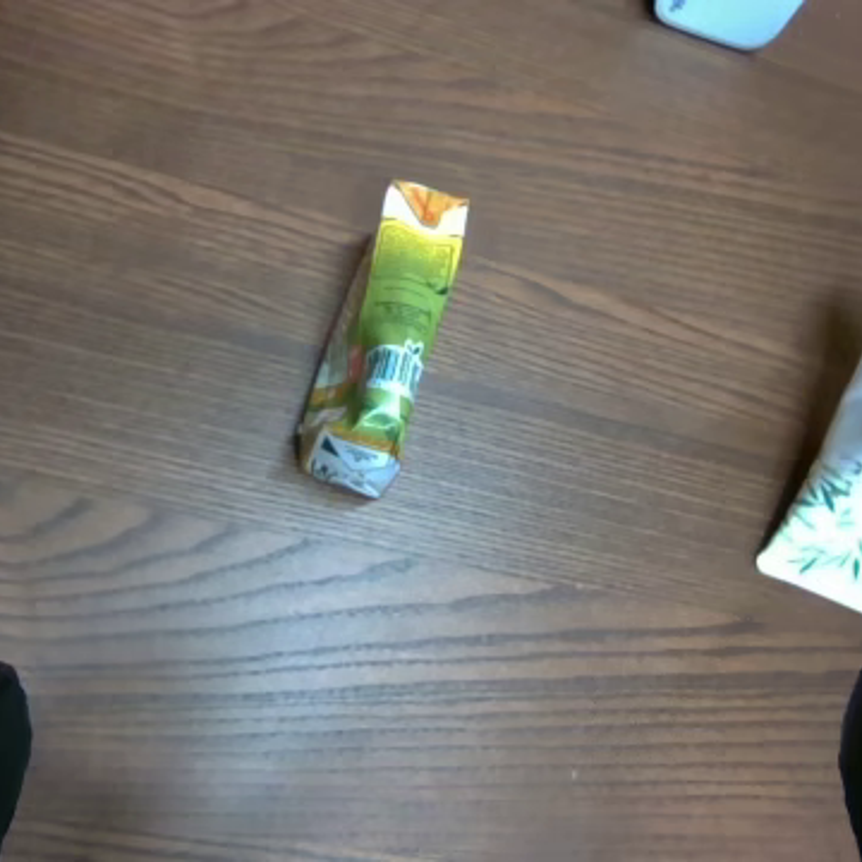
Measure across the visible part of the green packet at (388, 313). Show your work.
Real span ≈ 14.1 cm
Endpoints: (338, 485), (426, 187)
Apparent span = √((426 - 338)² + (485 - 187)²) = 311 px
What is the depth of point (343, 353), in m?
0.347
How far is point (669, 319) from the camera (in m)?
0.432
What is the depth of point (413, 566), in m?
0.352
